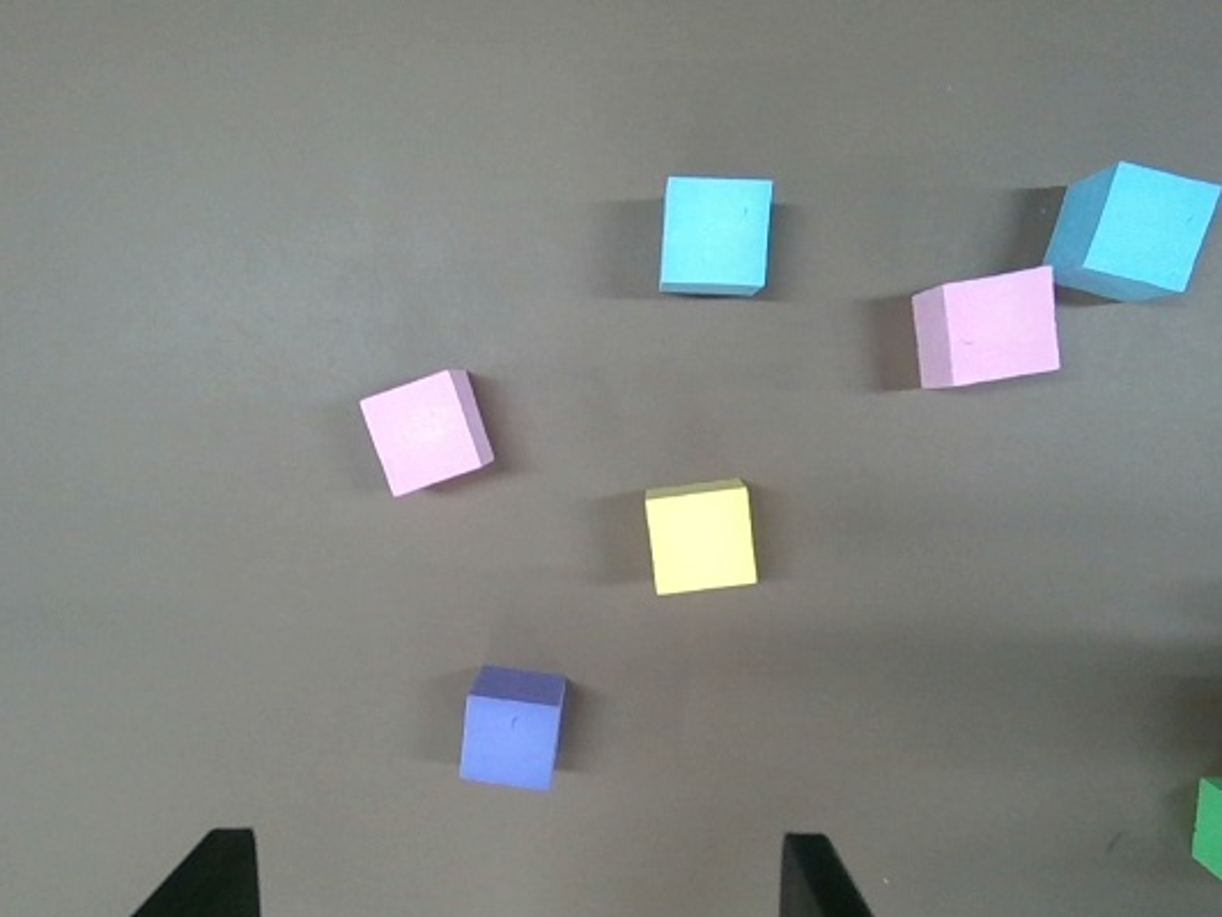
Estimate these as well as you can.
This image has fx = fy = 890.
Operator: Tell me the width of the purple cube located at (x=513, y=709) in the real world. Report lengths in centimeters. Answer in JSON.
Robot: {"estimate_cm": 6.1}
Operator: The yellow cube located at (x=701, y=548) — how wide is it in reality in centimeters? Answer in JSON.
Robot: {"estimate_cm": 6.2}
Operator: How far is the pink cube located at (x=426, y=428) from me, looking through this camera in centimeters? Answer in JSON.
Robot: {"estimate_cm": 55.0}
